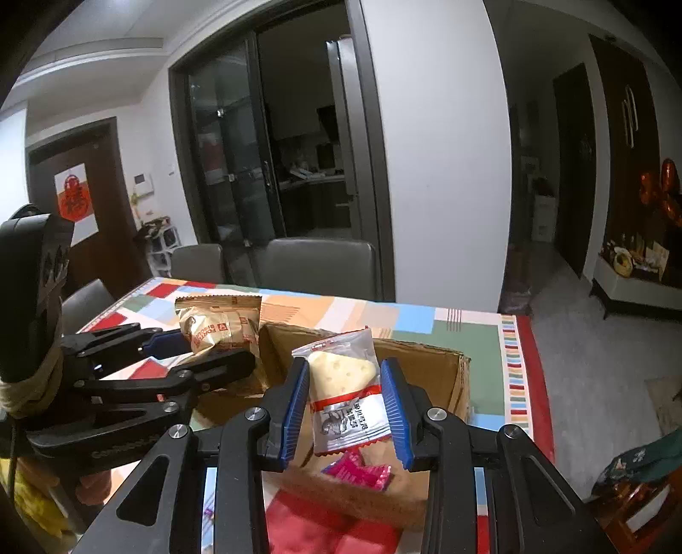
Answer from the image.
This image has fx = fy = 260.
In terms of distance to the camera, between pixel (x=378, y=407) and the pink wrapped snack at (x=362, y=471) the larger belongs to the pink wrapped snack at (x=362, y=471).
Relative to the pale cake at (x=345, y=396), pixel (x=311, y=174) is further back by 3.31 meters.
Of the two, the box at (x=443, y=384) and pixel (x=352, y=102), the one nearest the camera is the box at (x=443, y=384).
The camera's distance to pixel (x=275, y=409) comes out to 0.08 meters.
Measured from the camera, pixel (x=519, y=167) is 2.59 meters away.
The image puts pixel (x=212, y=454) at a depth of 0.06 meters.
